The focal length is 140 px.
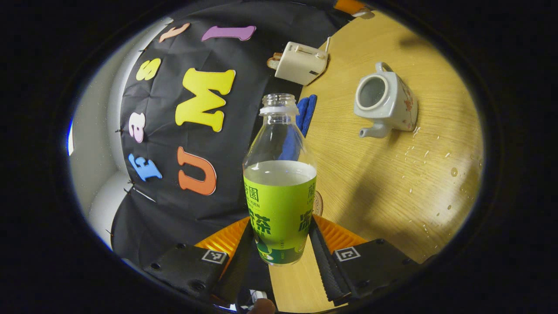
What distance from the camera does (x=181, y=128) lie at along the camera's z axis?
1.786ft

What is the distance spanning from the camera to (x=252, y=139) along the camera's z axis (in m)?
0.588

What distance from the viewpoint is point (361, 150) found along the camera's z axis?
0.608 ft

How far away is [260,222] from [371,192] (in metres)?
0.142

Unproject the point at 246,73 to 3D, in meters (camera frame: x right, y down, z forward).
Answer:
(-0.145, -0.432, 0.486)

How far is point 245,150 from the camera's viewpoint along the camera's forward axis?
1.984ft

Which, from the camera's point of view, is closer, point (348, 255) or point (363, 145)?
point (348, 255)

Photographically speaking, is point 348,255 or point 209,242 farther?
point 209,242

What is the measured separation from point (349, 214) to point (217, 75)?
0.711 m

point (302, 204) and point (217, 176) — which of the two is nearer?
point (302, 204)

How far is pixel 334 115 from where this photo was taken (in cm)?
28.0

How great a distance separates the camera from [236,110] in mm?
539

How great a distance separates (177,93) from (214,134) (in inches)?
13.31

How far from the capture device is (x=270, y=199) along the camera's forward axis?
8.7cm

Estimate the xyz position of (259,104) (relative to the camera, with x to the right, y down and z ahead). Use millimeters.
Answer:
(-82, -263, 540)

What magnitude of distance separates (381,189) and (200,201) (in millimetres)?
859

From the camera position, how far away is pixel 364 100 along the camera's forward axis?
0.367ft

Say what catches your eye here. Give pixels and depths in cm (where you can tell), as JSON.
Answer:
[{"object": "green-labelled water bottle", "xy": [279, 192]}, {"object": "teapot", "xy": [383, 103], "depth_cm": 8.8}]
